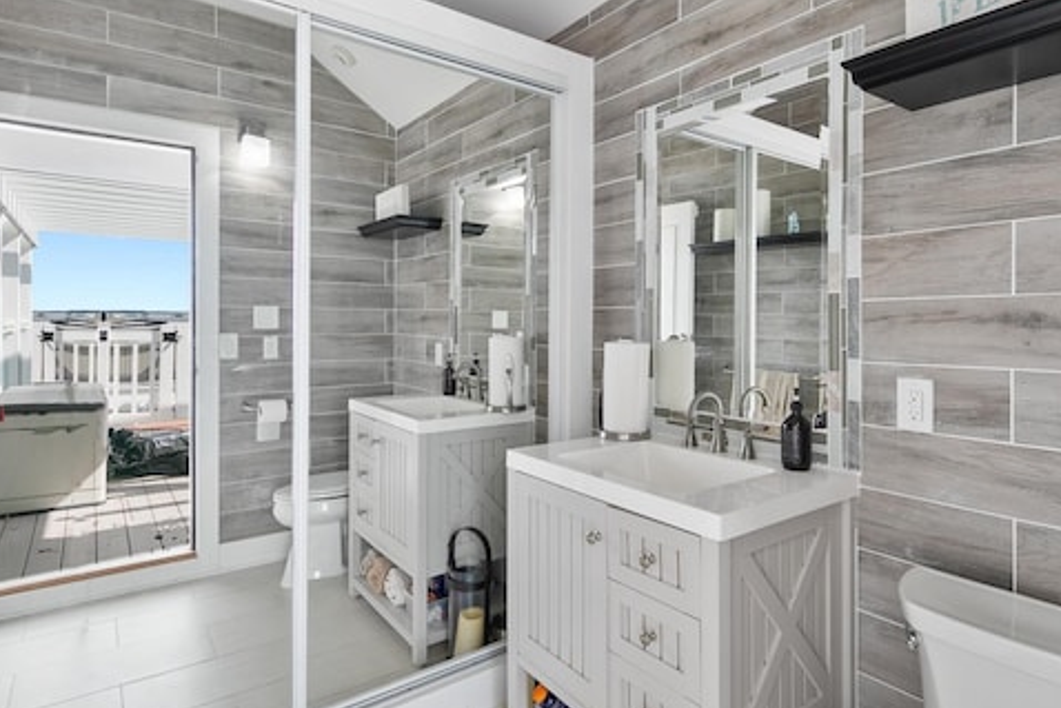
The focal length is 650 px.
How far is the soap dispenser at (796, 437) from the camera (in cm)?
169.7
